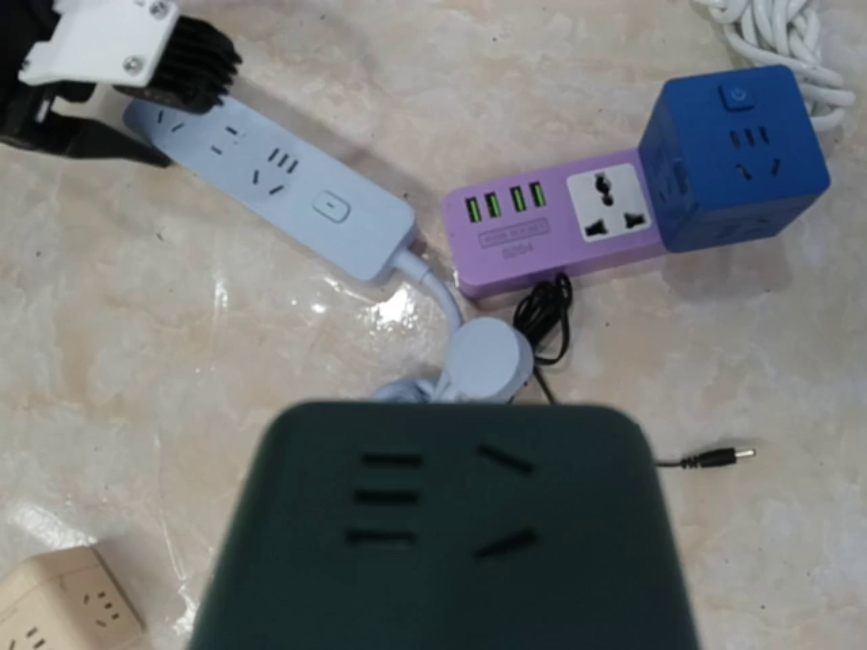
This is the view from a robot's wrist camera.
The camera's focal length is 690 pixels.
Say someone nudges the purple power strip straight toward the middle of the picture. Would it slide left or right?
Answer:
left
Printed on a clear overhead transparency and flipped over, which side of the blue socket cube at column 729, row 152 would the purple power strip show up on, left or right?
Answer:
right
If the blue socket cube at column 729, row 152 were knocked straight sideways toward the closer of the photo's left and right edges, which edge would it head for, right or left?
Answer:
right
